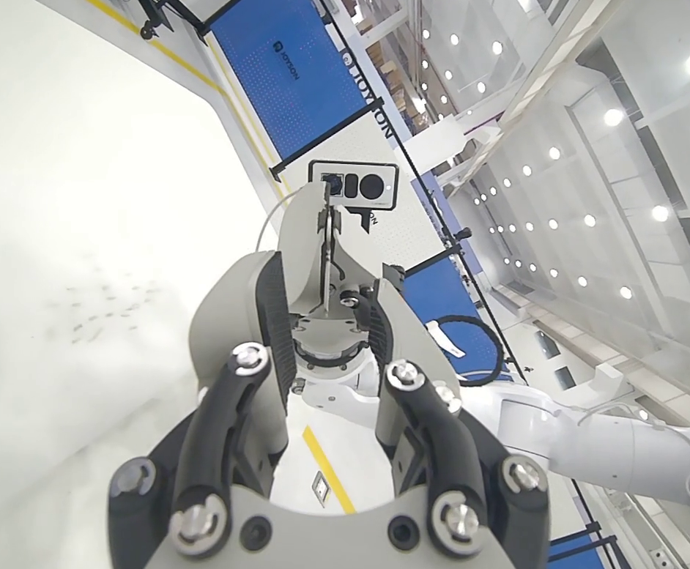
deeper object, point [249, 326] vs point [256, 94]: Point [256, 94].
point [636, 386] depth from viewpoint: 5.08m.
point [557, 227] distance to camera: 5.97m.
